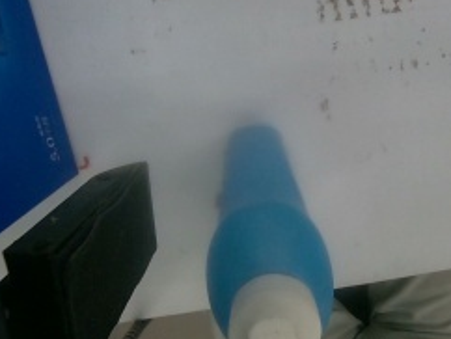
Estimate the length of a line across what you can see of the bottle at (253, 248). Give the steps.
Actual size ≈ 4.7 cm
Opposite edges: (209, 248), (325, 248)
Size in the image = 325 - 209 = 116 px
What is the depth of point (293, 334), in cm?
13.5
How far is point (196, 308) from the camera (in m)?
0.352
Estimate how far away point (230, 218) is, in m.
0.167
